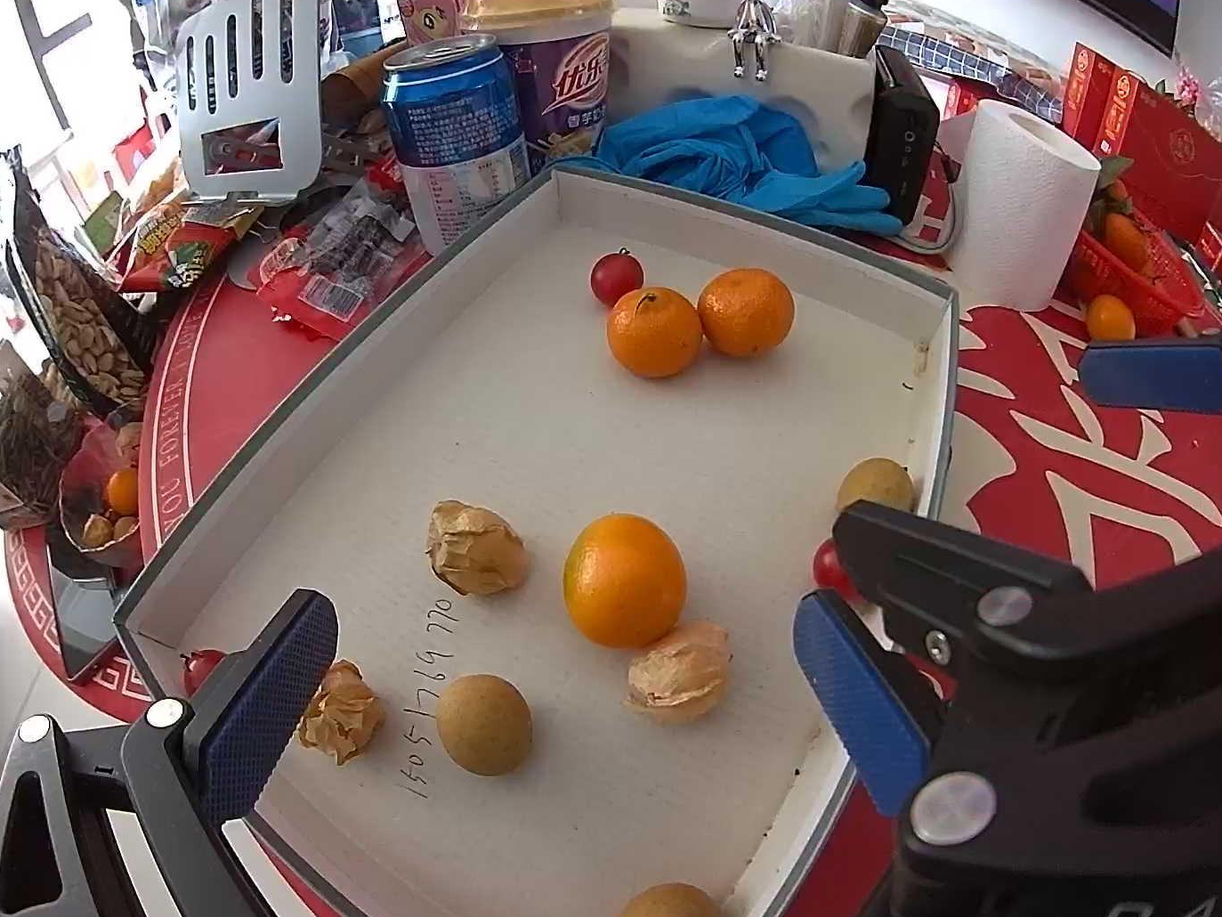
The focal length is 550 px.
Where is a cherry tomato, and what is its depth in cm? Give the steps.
Position in the image: (614, 279)
Opposite edges: (592, 291), (638, 261)
Size in the image = sqrt((638 - 592)**2 + (291 - 261)**2) = 55 px
Physical size ~ 2.4 cm
Depth = focal length * physical size / size in the image = 550 * 2.4 / 55 = 24.0 cm
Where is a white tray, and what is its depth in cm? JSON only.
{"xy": [481, 387], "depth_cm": 21.6}
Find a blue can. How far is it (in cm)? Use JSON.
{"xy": [451, 106], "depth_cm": 20.0}
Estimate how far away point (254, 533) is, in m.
0.18
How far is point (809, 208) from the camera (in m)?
0.24
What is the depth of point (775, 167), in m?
0.26
